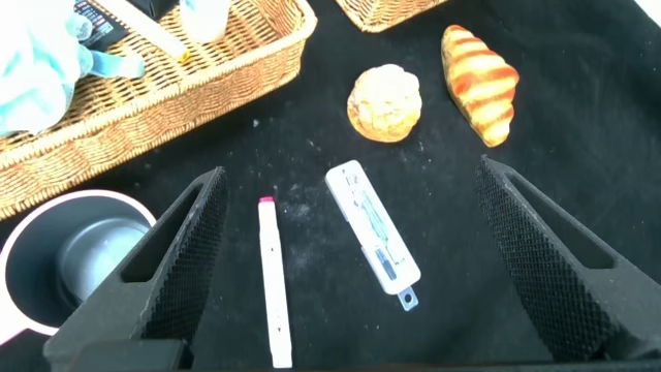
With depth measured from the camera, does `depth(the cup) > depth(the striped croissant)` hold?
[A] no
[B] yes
[A]
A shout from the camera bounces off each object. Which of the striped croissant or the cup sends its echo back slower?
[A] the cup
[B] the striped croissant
[B]
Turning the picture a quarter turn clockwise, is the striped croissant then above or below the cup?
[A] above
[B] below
[B]
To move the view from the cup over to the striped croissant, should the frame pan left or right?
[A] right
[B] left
[A]
